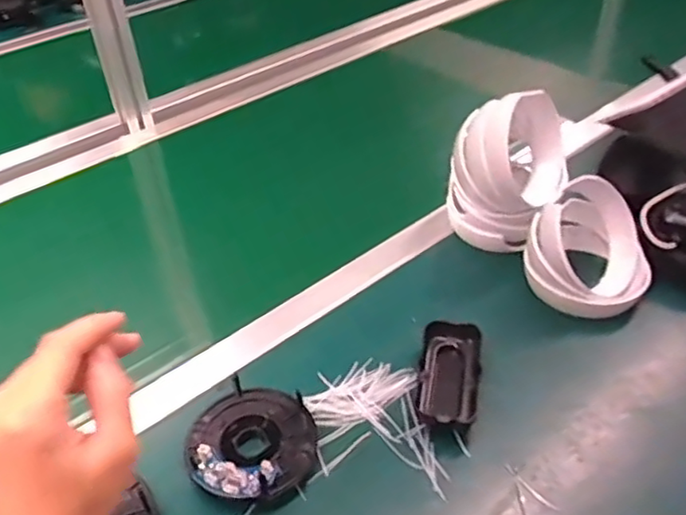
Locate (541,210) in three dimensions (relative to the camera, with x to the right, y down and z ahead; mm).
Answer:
(197, -47, 634)

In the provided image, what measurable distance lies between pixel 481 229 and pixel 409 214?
64.7 centimetres

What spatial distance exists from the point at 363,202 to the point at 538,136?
697 millimetres

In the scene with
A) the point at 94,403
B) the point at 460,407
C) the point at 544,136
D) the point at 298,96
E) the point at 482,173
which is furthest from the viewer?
the point at 298,96

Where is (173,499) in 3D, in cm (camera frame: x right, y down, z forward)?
(-13.3, 19.0, 49.3)

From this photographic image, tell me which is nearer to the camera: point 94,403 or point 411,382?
point 94,403

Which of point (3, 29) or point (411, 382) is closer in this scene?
point (411, 382)

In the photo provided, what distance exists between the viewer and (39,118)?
1614mm

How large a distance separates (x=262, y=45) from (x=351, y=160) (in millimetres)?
367

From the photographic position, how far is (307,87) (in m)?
1.22

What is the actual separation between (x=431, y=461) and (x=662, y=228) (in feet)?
1.21

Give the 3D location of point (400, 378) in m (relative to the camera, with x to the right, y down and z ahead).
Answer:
(0.051, 0.107, 0.564)

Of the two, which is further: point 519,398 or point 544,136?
point 544,136

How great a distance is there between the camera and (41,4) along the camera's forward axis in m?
1.33

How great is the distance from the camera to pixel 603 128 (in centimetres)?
83.1

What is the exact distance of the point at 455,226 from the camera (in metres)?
0.72

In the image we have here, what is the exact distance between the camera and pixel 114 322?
298 mm

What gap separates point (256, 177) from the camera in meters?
1.41

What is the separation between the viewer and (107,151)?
958mm

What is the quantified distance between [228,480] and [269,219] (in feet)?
3.41

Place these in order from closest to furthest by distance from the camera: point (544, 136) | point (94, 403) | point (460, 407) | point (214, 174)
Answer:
1. point (94, 403)
2. point (460, 407)
3. point (544, 136)
4. point (214, 174)

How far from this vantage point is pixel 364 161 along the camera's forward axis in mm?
1283

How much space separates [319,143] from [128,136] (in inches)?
17.73
